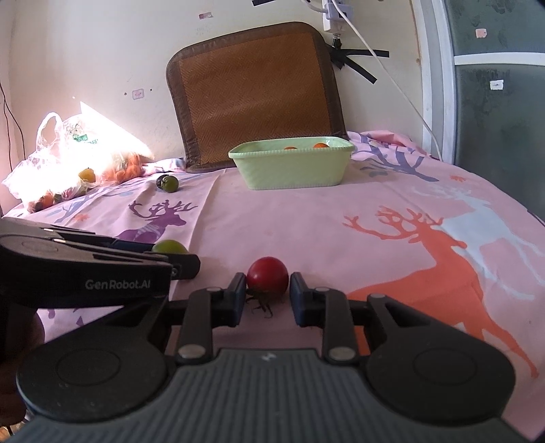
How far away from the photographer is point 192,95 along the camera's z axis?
537mm

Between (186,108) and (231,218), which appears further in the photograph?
(186,108)

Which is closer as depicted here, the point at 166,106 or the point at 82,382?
the point at 82,382

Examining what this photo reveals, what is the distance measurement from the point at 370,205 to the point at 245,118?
400mm

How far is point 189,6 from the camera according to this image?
444 millimetres

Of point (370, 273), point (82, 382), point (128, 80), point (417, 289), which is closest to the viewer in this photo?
point (82, 382)

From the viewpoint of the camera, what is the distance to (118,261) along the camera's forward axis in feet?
0.297

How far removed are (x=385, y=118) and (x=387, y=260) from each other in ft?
1.762

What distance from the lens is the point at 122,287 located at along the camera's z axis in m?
0.086

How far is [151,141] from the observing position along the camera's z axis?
59.4 centimetres

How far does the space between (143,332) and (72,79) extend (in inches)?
32.06

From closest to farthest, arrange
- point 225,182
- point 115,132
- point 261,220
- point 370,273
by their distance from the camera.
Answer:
point 370,273 → point 261,220 → point 225,182 → point 115,132

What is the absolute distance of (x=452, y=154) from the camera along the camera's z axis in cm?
48.2

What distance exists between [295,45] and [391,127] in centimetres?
32.1

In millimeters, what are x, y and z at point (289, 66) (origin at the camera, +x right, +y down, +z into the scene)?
(51, -350, 506)

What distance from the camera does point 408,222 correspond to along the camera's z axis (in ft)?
0.729

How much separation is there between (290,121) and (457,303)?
519 mm

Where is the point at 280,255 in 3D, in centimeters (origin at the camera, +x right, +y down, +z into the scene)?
(1.0, 2.9, 20.1)

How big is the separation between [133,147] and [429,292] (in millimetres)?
699

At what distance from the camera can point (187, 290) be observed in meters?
0.168

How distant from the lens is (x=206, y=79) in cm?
52.1

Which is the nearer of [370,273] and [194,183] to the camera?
[370,273]

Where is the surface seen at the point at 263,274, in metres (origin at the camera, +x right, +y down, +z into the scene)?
(-0.002, 0.030, 0.137)
